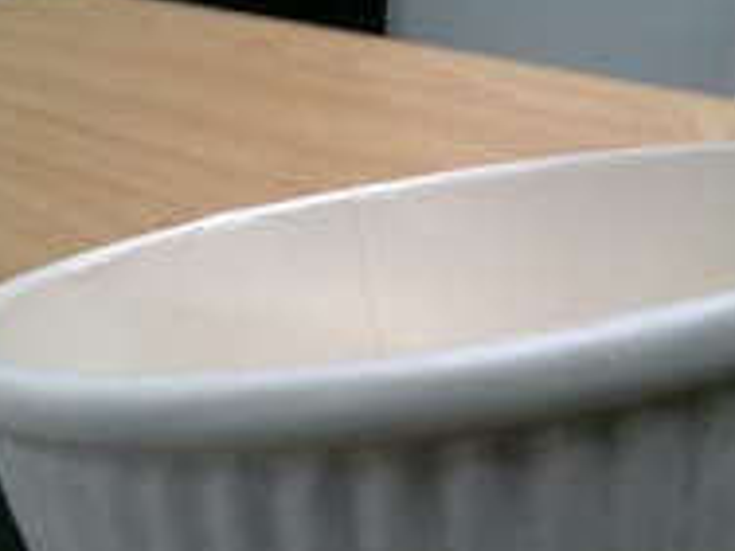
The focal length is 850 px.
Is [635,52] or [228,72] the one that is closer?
[228,72]

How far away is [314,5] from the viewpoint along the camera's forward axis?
1652 mm

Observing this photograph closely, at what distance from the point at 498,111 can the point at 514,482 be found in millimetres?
342

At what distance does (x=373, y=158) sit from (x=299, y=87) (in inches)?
3.41

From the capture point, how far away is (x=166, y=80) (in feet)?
1.372

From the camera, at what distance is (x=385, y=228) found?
0.127 m

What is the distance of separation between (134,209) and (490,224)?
207mm

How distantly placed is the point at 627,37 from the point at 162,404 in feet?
5.719

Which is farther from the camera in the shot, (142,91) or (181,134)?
(142,91)

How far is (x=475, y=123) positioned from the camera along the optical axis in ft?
1.194

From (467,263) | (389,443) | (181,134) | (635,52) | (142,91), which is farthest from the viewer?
(635,52)

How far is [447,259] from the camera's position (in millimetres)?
126

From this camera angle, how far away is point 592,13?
65.49 inches

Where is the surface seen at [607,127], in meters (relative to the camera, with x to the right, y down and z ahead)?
(0.099, -0.061, 0.359)

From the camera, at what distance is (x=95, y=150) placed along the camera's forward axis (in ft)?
1.142

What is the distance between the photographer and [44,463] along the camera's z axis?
0.052m

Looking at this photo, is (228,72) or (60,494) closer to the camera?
(60,494)

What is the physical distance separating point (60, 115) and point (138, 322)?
318 millimetres

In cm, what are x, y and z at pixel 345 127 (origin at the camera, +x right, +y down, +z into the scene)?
(-0.9, -6.2, 36.3)

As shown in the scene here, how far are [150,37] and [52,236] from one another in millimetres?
223

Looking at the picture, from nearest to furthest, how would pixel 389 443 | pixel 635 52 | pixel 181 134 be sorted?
pixel 389 443
pixel 181 134
pixel 635 52

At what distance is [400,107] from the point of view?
0.379 m

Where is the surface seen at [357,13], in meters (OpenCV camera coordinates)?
(-0.022, -0.545, 1.809)
